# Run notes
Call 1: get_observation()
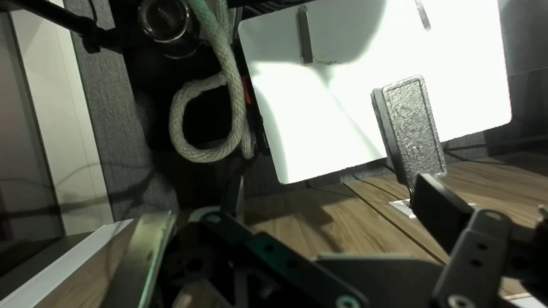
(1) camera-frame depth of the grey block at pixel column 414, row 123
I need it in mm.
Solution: 362 millimeters.
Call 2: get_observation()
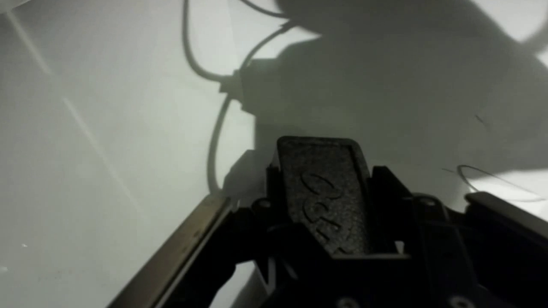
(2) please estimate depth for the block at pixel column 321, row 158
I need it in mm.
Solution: 166 millimeters.
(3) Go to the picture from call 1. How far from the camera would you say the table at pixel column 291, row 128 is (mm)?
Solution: 376 millimeters.
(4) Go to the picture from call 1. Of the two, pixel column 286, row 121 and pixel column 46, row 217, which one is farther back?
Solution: Pixel column 46, row 217.
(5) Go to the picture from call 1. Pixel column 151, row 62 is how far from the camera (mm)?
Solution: 403 millimeters.
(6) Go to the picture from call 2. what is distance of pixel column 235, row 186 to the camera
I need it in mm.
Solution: 198 millimeters.
